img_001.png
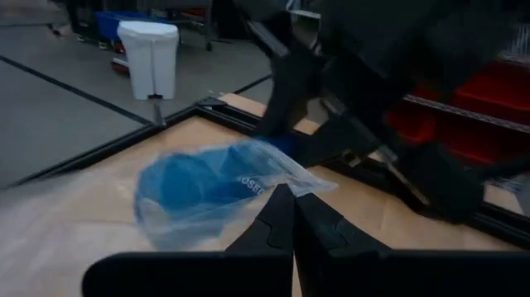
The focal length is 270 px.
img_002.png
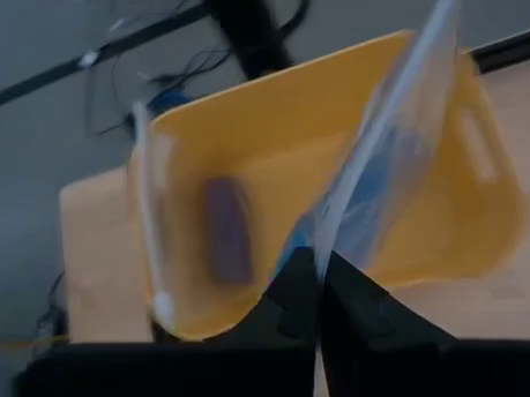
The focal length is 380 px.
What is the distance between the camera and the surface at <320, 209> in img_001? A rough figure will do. Around 0.08 meters.
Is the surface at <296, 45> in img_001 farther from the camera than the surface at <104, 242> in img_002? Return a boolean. False
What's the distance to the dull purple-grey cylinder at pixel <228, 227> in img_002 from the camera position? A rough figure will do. Around 0.40 meters.
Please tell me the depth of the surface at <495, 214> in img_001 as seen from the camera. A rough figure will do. Around 0.48 meters.
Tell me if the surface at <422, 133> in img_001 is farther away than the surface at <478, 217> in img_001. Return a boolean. True
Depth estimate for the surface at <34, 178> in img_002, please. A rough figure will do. Around 1.54 meters.
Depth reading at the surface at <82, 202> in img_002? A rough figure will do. Around 0.47 meters.
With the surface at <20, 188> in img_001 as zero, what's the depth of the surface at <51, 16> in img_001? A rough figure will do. Around 3.31 meters.
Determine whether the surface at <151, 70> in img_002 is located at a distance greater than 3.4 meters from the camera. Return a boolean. False
